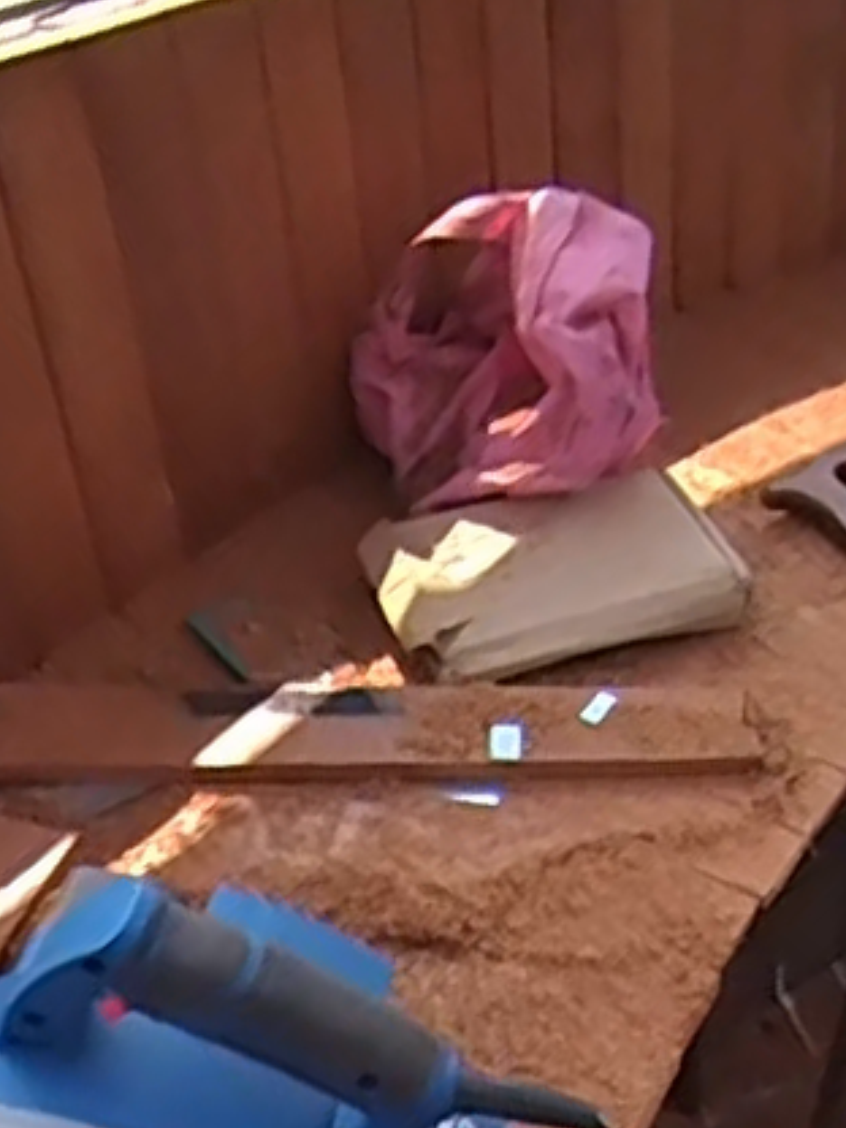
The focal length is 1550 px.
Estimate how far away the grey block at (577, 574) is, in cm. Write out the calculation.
Edge pixels: (382, 611), (728, 541)
True span: about 21.4 cm
Apparent span = sqrt((728 - 382)^2 + (611 - 541)^2) = 353 px
Distance from the camera = focal length * true span / apparent span = 1550 * 21.4 / 353 = 94.0 cm
